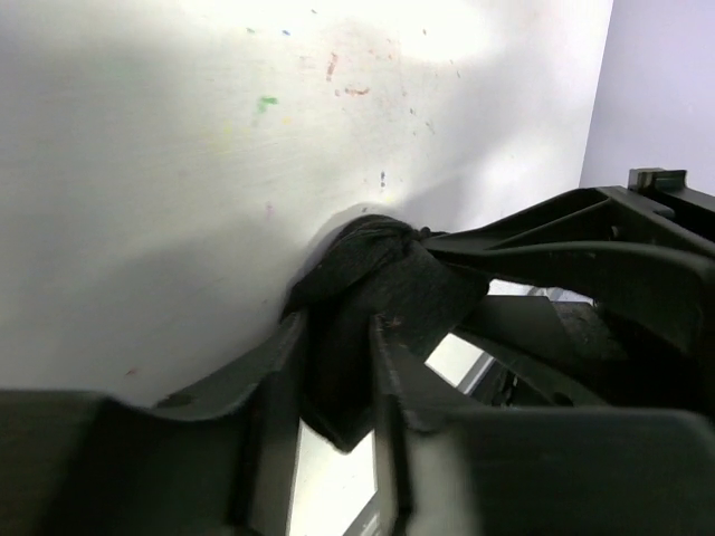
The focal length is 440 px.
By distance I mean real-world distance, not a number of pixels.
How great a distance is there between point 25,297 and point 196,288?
0.129 feet

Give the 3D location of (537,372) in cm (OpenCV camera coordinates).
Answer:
(6.4, 3.6, 15.4)

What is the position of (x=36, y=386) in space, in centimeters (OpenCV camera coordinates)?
(-6.7, 2.4, 9.1)

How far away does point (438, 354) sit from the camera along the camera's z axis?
11.08 inches

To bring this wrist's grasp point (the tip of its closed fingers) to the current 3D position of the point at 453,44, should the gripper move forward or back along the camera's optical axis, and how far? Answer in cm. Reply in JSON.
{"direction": "forward", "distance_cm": 5.2}

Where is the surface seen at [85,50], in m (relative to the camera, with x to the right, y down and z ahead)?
(-0.052, -0.043, 0.084)

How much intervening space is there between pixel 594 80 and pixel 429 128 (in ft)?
1.29

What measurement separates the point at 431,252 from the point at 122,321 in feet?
0.38

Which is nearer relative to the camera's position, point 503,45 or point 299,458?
point 299,458

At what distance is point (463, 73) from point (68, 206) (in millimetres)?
191

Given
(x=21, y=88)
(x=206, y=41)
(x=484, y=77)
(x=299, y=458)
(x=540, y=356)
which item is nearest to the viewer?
(x=21, y=88)

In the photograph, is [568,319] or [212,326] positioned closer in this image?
[212,326]

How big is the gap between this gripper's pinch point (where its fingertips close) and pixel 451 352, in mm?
175

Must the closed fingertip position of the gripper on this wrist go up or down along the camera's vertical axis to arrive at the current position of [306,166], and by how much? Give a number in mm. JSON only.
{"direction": "up", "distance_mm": 51}

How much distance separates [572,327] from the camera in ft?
0.55

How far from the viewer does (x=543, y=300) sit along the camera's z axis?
18.9cm

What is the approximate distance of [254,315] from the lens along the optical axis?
0.14 metres

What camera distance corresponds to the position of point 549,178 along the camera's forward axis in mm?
414

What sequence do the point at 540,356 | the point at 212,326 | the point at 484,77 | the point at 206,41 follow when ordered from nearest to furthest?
the point at 206,41
the point at 212,326
the point at 540,356
the point at 484,77

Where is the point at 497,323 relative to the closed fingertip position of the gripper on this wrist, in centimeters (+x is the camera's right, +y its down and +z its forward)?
(6.3, 0.3, 2.6)

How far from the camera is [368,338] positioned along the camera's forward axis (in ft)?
0.49

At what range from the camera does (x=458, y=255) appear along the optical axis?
16.9 cm

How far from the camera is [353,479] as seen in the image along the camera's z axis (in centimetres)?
22.4

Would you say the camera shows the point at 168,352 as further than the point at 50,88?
Yes

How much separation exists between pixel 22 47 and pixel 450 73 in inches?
6.87

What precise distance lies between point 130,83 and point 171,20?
18 millimetres

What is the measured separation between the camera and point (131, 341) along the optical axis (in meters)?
0.11
